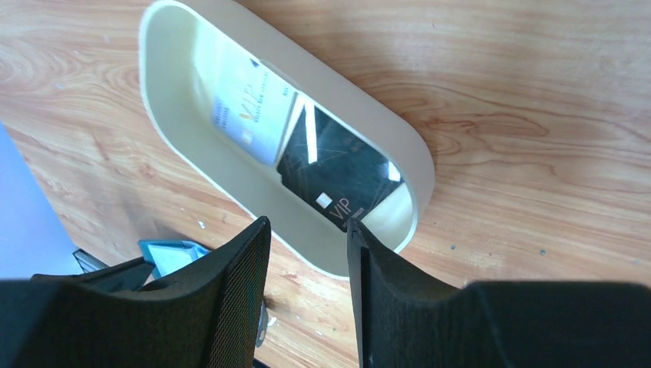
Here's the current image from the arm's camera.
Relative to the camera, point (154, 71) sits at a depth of 8.3 in.
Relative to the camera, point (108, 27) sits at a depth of 10.8 in.
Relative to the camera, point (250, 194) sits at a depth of 9.1 in.
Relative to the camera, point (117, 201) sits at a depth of 17.7 in.
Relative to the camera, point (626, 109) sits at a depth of 5.0 in.
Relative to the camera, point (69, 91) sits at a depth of 14.6 in.
